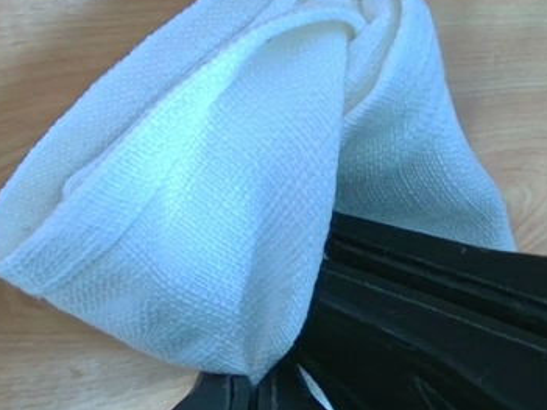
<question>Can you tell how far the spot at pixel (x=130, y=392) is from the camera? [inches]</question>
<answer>about 5.6 inches</answer>
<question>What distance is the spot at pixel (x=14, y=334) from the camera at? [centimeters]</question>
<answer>about 12.1 centimeters</answer>
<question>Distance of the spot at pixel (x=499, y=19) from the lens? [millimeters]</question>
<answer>about 152 millimeters</answer>
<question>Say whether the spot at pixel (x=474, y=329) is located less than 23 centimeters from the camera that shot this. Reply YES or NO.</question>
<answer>YES</answer>
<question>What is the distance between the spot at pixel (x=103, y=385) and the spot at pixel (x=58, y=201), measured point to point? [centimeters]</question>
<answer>about 5.7 centimeters</answer>
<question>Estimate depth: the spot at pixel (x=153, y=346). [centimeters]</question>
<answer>about 10.7 centimeters</answer>
